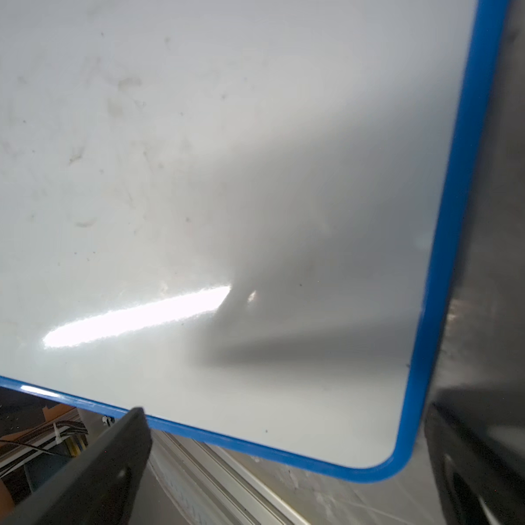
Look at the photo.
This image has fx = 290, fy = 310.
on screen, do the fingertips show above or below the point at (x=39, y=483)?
Above
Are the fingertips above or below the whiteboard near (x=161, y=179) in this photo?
Below
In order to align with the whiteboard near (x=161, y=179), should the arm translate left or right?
Left
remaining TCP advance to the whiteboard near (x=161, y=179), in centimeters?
4.0 cm
